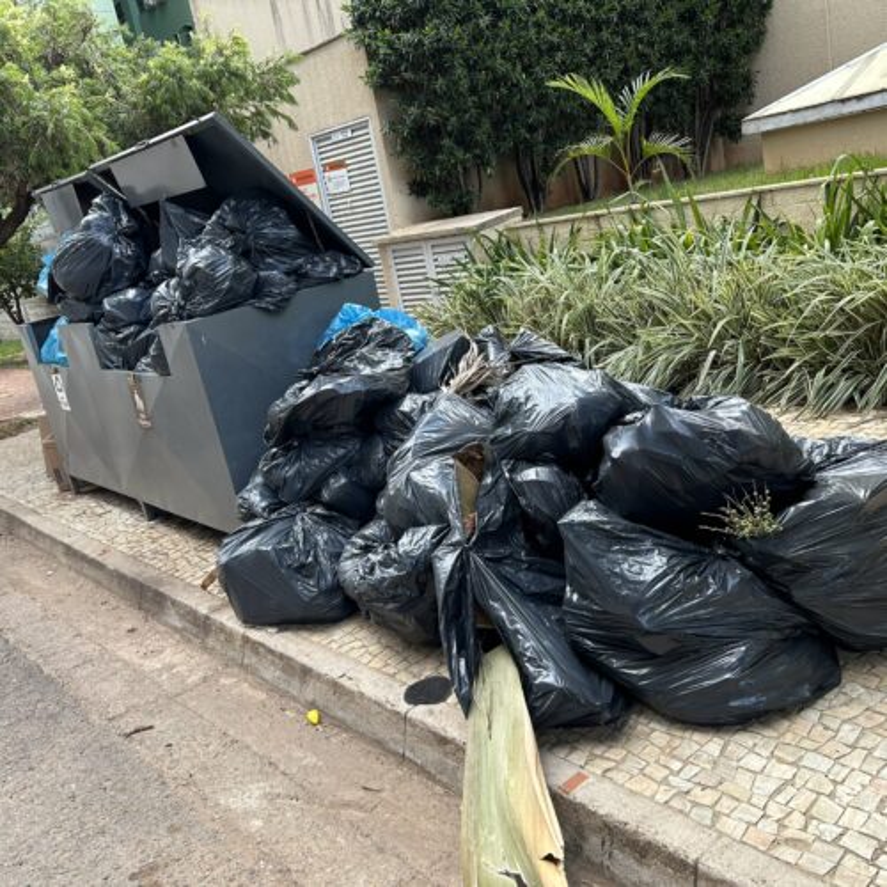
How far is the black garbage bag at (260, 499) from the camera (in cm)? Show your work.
Edges: (254, 472), (279, 510)
Physical span ≈ 19.8 cm
Span in pixels = √((279 − 254)² + (510 − 472)²) = 45 px
Focal length ≈ 890 px
Distance from the camera = focal length × physical span ÷ span in pixels = 890 × 19.8 ÷ 45 = 391.6 cm
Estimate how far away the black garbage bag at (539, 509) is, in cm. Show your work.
Edges: (521, 462), (558, 556)
Physical span ≈ 32.5 cm
Span in pixels = √((558 − 521)² + (556 − 462)²) = 101 px
Distance from the camera = focal length × physical span ÷ span in pixels = 890 × 32.5 ÷ 101 = 286.4 cm
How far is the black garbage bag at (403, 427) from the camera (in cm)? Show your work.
Edges: (383, 447), (437, 393)
Physical span ≈ 32.8 cm
Span in pixels = √((437 − 383)² + (447 − 393)²) = 76 px
Distance from the camera = focal length × physical span ÷ span in pixels = 890 × 32.8 ÷ 76 = 384.1 cm
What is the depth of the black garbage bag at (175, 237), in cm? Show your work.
Edges: (171, 201), (171, 274)
Physical span ≈ 37.5 cm
Span in pixels = 274 − 201 = 73 px
Distance from the camera = focal length × physical span ÷ span in pixels = 890 × 37.5 ÷ 73 = 457.2 cm
